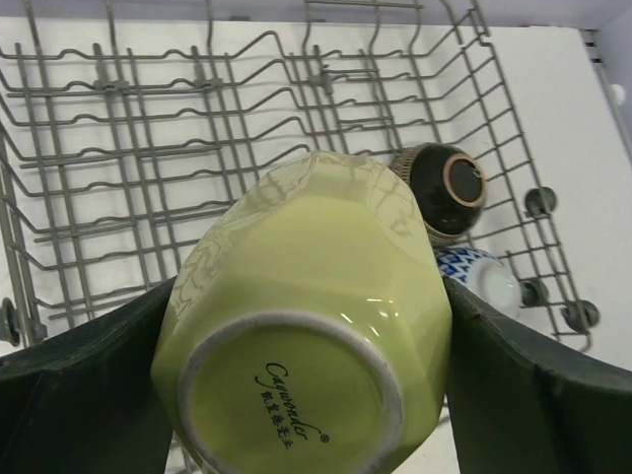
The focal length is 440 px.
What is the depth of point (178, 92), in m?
0.400
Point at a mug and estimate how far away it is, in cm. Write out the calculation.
Position in the image: (469, 265)
Endpoints: (444, 250), (521, 299)
Apparent size = sqrt((521 - 444)^2 + (299 - 250)^2) = 91 px
Real size ≈ 8.6 cm
Distance from the camera = focal length * real size / apparent size = 440 * 8.6 / 91 = 41.6 cm
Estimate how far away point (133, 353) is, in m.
0.099
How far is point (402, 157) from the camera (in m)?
0.451
